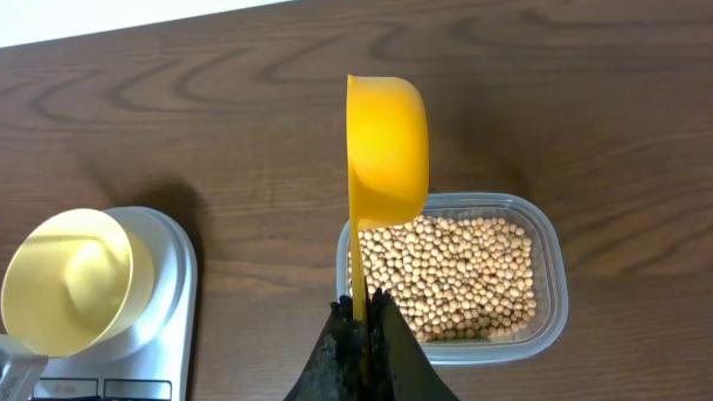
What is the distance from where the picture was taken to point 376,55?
42.5cm

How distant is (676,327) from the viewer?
30.5cm

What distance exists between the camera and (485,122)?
38.2 centimetres

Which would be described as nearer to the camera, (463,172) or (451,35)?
(463,172)

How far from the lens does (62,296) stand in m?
0.343

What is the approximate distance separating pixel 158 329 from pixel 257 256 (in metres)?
0.107

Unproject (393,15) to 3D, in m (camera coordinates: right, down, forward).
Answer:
(0.043, -0.215, 0.439)

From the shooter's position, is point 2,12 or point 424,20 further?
point 2,12

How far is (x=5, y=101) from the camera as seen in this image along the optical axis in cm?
49.0

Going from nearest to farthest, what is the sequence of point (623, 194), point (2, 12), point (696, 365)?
point (696, 365), point (623, 194), point (2, 12)

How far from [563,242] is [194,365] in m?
0.355

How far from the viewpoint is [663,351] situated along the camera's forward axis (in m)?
0.301

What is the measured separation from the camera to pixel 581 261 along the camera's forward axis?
1.082 ft

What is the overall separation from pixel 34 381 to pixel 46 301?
0.120 metres

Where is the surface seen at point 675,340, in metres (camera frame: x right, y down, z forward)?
(0.254, 0.112, 0.302)

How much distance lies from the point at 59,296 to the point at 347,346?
382 millimetres

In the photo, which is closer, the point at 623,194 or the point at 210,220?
the point at 623,194

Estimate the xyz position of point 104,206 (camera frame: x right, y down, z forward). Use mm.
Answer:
(-282, 7, 420)

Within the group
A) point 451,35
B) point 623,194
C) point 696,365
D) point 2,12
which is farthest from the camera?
point 2,12

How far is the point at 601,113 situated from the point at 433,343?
280 mm

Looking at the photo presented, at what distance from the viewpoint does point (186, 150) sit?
424mm

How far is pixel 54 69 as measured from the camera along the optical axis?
0.493 metres

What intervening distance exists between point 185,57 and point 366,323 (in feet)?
1.574
